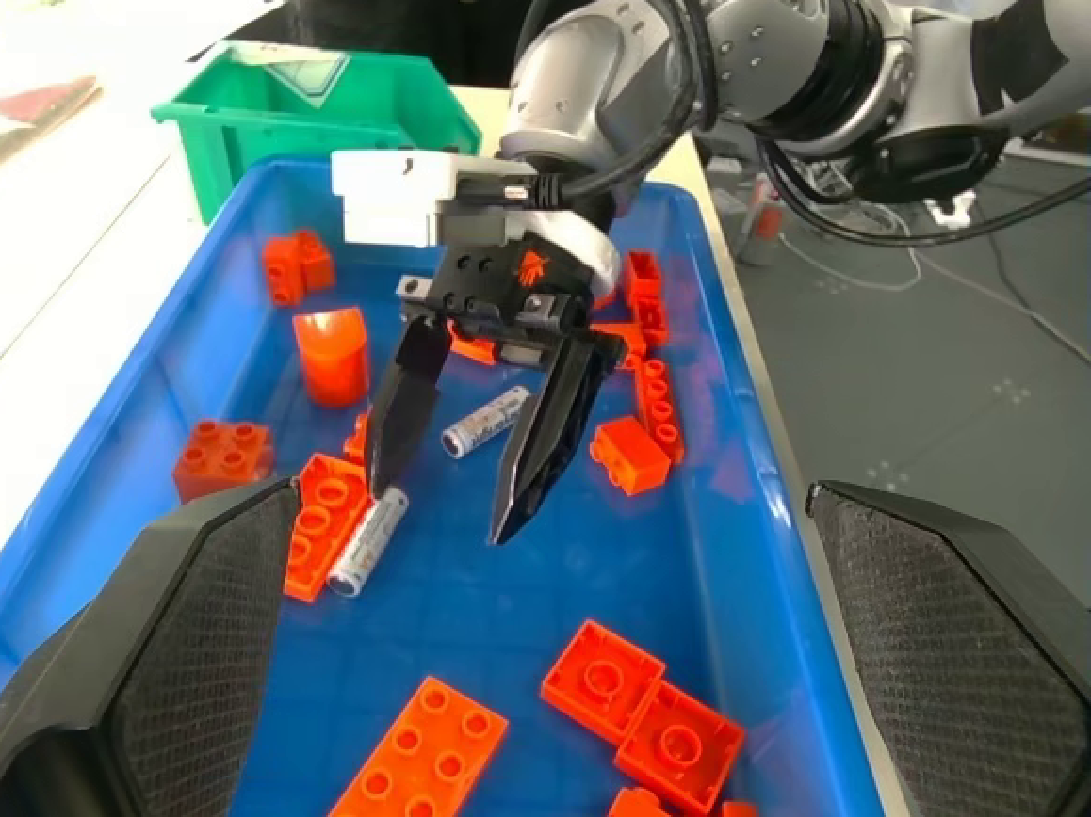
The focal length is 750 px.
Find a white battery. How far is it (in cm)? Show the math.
Pixel: (364, 548)
Endpoints: (338, 594), (398, 489)
Size in the image = sqrt((398 - 338)**2 + (594 - 489)**2) = 121 px
Real size ~ 4.6 cm
Depth = focal length * real size / size in the image = 750 * 4.6 / 121 = 28.5 cm
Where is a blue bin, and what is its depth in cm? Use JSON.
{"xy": [690, 567], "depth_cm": 27.8}
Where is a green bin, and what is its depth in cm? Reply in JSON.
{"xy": [409, 106], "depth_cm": 49.2}
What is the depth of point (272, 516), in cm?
9.1
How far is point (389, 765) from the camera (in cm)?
21.3
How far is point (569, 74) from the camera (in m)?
0.254
